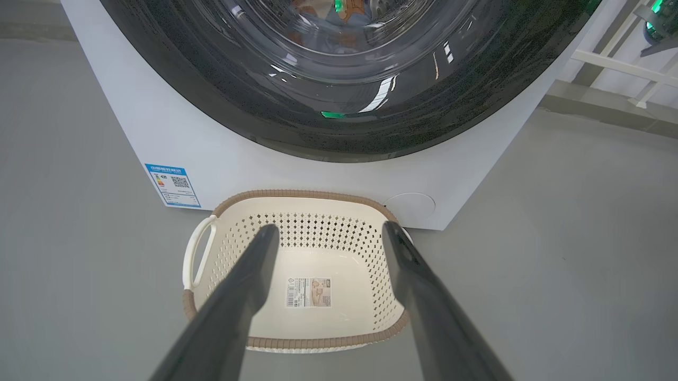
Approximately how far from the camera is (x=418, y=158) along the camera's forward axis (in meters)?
0.399

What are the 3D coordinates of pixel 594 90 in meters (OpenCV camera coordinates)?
(1.065, -0.386, 1.002)

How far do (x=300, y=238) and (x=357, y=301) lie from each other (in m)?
0.149

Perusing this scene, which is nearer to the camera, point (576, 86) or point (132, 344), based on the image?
point (132, 344)

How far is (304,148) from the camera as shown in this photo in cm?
34.3

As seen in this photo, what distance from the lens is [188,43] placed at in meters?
0.257

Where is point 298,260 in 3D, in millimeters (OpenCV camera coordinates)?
(-70, 142, 478)

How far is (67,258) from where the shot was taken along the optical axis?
42.4cm

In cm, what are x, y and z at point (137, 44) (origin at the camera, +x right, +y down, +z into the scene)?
(-20.0, -14.1, 25.2)

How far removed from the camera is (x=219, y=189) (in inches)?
18.19

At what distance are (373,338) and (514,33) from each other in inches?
13.96

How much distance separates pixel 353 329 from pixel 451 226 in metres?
0.319

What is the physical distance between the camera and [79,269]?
416 millimetres

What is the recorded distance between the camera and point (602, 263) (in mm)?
551

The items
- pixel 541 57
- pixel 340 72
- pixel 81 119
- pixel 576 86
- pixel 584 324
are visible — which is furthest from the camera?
pixel 576 86

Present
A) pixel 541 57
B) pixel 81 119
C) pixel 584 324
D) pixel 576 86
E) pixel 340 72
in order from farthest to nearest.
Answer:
1. pixel 576 86
2. pixel 81 119
3. pixel 584 324
4. pixel 340 72
5. pixel 541 57

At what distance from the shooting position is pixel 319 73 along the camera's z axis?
320mm

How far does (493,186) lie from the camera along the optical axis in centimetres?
69.2

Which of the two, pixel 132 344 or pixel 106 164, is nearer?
pixel 132 344

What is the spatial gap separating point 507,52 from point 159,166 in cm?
50.6

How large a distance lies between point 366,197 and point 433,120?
0.659ft

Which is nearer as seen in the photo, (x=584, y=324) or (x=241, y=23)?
(x=241, y=23)

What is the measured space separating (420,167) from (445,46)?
0.184 metres
